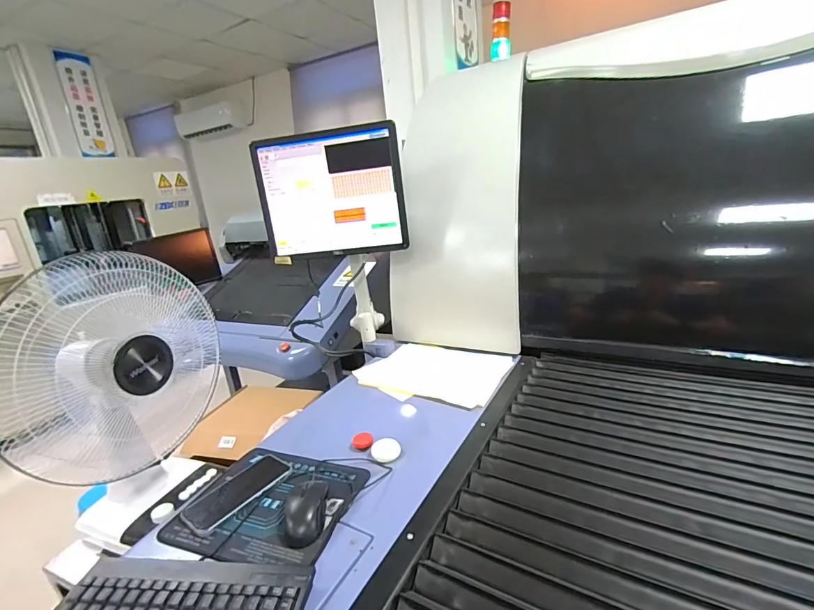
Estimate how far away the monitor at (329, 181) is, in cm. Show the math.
Opposite edges: (260, 204), (402, 182)
Real size parallel to the image plane ≈ 36.6 cm
Size in pixels = √((402 − 260)² + (204 − 182)²) = 144 px
Focal length ≈ 400 px
Distance = focal length × real size ÷ size in pixels = 400 × 36.6 ÷ 144 = 101.7 cm
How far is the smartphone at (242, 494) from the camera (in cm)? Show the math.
Opposite edges: (188, 528), (280, 459)
Real size parallel to the image plane ≈ 18.3 cm
Size in pixels = √((280 − 188)² + (528 − 459)²) = 115 px
Distance = focal length × real size ÷ size in pixels = 400 × 18.3 ÷ 115 = 63.7 cm
